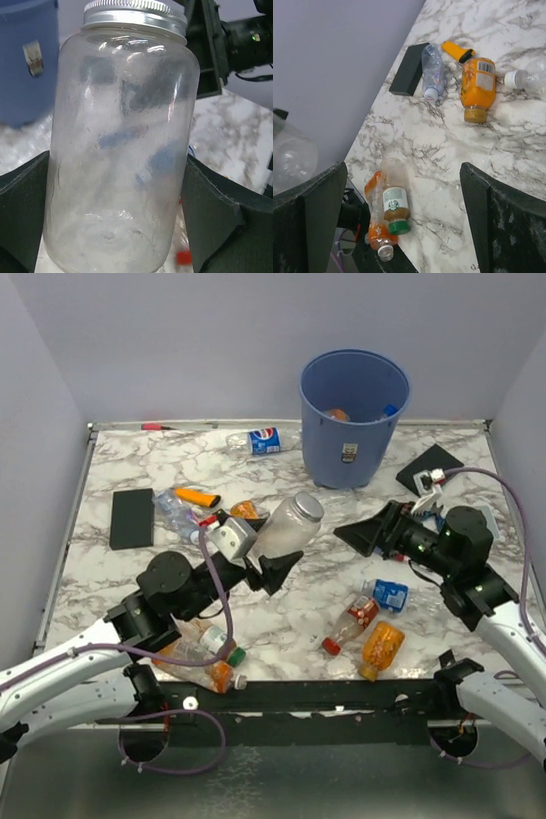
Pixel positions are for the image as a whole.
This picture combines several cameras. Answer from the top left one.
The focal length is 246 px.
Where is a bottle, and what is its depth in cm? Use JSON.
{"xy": [121, 142], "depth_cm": 10.5}
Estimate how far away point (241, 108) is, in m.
0.669
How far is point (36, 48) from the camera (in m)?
0.446
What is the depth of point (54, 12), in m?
0.447
